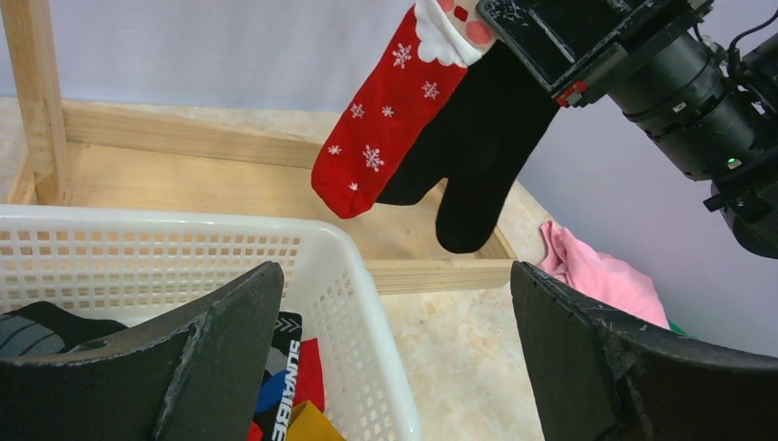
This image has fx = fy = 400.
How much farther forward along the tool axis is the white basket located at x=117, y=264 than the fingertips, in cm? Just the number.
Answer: 9.8
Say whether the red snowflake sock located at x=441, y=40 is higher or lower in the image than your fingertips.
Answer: higher
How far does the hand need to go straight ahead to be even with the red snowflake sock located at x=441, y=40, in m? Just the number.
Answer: 0.215
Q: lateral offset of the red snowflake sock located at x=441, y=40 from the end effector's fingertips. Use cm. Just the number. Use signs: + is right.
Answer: 3.5
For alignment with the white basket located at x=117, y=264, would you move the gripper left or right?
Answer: left
